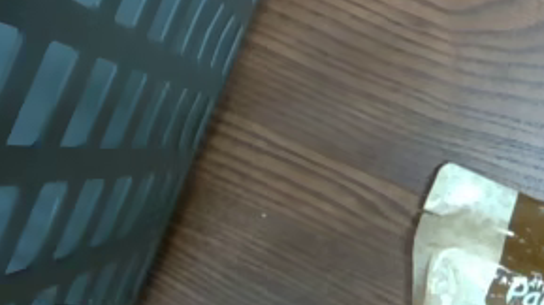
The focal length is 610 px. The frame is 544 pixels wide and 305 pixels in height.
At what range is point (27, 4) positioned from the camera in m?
0.14

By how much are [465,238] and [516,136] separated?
0.200 feet

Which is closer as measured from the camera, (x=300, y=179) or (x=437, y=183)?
(x=437, y=183)

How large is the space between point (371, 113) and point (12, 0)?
0.701 feet

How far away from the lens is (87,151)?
0.660 feet

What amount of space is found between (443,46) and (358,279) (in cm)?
13.2

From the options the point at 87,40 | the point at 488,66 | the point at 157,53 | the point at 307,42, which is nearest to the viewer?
the point at 87,40

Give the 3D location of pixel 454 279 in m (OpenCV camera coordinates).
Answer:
(0.090, 0.063, 0.292)

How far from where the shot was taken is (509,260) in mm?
289

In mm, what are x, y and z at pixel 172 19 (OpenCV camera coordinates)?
(-33, -46, 221)

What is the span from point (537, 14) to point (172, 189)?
8.20 inches

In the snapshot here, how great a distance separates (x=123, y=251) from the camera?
276 millimetres

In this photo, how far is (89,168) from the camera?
0.681 feet

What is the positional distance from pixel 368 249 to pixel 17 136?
20.2cm

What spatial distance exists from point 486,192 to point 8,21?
23.9 centimetres

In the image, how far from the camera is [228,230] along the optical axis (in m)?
0.34

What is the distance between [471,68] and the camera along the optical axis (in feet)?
1.02

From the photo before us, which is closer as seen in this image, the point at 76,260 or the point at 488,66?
the point at 76,260

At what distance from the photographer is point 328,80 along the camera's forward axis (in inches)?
12.99

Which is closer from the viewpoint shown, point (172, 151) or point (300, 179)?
point (172, 151)

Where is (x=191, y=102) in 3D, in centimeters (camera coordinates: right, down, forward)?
(-3.4, -2.2, 27.9)

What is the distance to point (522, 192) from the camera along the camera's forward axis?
30.4 cm

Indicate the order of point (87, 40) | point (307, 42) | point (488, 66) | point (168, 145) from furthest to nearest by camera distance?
1. point (307, 42)
2. point (488, 66)
3. point (168, 145)
4. point (87, 40)
